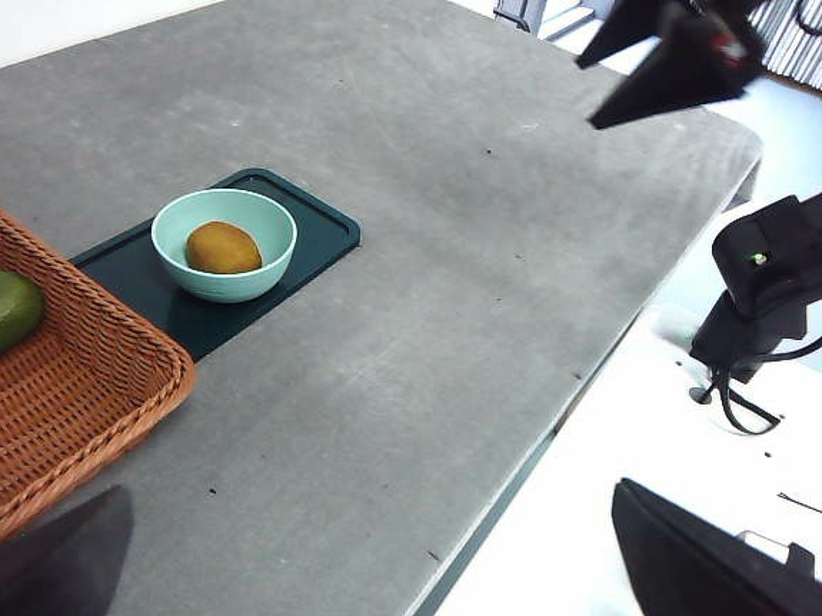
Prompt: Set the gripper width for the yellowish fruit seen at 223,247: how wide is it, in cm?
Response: 6.1cm

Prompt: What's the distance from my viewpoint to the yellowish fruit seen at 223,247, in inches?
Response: 21.8in

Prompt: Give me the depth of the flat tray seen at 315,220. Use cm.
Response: 66.8cm

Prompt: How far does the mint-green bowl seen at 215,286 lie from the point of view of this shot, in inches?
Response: 21.1in

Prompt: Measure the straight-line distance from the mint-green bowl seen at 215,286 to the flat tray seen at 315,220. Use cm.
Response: 16.9cm

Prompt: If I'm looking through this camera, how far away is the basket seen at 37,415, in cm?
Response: 46.7cm

